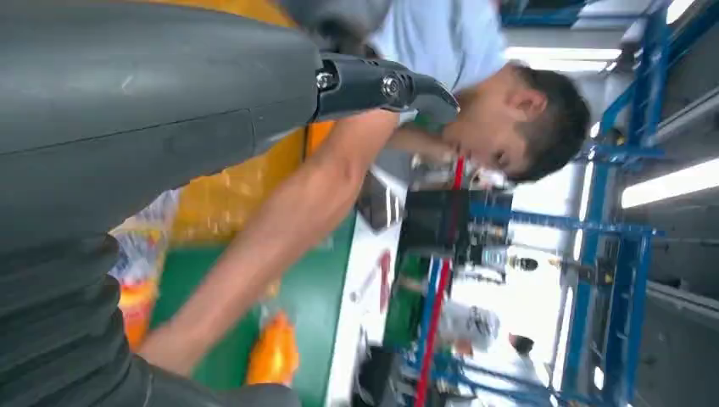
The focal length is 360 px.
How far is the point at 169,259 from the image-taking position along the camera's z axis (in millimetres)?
388

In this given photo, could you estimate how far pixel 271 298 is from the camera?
59.1 centimetres

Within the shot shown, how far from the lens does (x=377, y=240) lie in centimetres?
113.1
